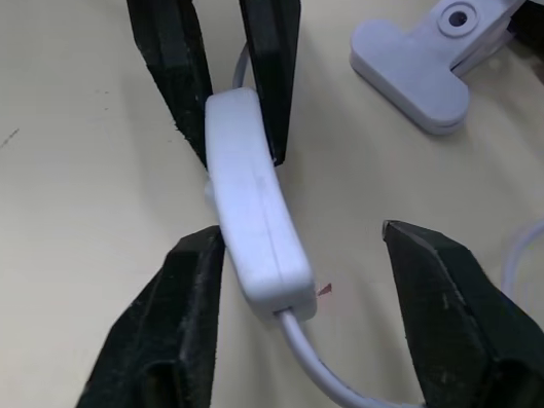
Input: Point (427, 26) — depth? Reply in plain English.
Output: Estimated at 20.1cm.
Input: Which has the larger depth value, point (336, 323) or point (210, 293)? Reply in plain English.
Output: It's point (336, 323).
Input: Guess how far point (413, 259) is from the lens. Reply in plain English.
Output: About 8.7cm from the camera.
